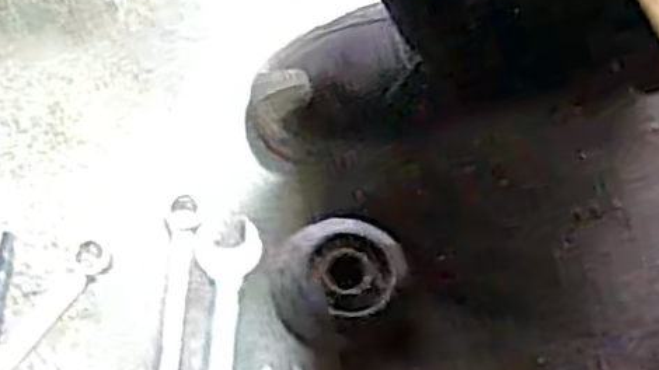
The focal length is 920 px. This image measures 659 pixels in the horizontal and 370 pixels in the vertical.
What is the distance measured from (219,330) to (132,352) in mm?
58

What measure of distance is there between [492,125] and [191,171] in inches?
8.06

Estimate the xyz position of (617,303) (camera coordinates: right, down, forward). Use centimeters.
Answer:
(18.5, 7.8, 63.1)

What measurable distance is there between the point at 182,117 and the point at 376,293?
194 mm

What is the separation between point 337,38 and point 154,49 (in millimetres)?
135

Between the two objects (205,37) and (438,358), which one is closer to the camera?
(438,358)

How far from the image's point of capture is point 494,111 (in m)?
0.637

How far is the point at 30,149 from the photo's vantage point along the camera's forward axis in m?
0.635

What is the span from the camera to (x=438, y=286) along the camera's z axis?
63.0 cm

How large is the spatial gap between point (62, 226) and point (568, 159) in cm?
34.1

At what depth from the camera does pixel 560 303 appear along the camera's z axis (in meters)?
0.630

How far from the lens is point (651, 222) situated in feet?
2.100

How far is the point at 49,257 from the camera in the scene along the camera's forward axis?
598 millimetres

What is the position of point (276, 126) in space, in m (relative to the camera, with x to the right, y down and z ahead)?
(-0.036, -0.039, 0.624)

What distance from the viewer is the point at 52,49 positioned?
0.670 meters

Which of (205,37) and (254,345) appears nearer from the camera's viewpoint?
(254,345)

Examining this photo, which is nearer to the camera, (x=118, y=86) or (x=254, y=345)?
(x=254, y=345)

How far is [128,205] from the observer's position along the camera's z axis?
0.621 metres

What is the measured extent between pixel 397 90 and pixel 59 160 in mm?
238

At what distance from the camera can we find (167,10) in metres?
0.691

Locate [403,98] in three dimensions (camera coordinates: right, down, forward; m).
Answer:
(0.047, -0.057, 0.634)
